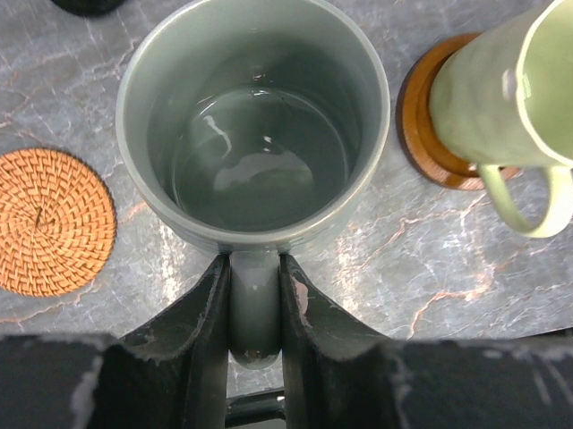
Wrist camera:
How far is the pale green mug at (538,80) from where the picture was taken in inches? about 10.0 in
Between the grey mug at (254,117) and the woven coaster at (38,221), which is at greater depth? the woven coaster
What's the camera depth reading for pixel (64,189) in inches? about 9.6 in
please estimate depth for pixel (105,17)
[inches] about 9.4 in
Please report how much more distance separates the camera from pixel (407,131) than from pixel (142,102). [inches] about 5.7 in
Along the viewing direction, how far away is pixel (366,104) in inches? about 5.4 in
